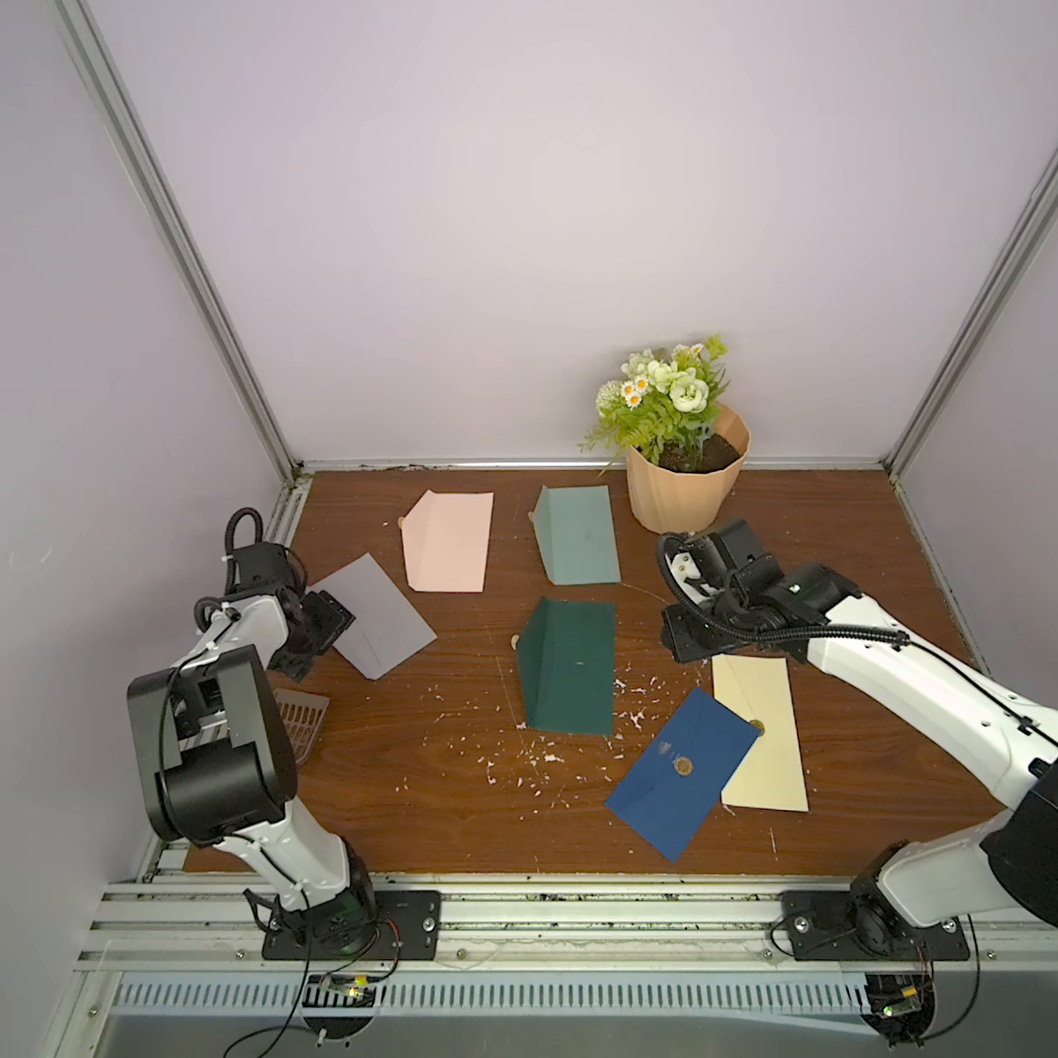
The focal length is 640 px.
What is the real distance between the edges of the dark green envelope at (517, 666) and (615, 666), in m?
0.148
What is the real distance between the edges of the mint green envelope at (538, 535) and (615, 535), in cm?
13.8
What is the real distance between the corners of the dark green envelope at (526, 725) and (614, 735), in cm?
12.7
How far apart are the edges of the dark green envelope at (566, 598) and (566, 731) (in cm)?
21.5
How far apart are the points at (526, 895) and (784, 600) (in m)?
0.507
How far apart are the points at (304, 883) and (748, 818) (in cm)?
54.1
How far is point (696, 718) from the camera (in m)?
0.909
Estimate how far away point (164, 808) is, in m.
0.463
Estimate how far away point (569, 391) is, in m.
0.994
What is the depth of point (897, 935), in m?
0.651
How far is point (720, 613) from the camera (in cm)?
66.9
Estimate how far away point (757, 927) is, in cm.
76.2
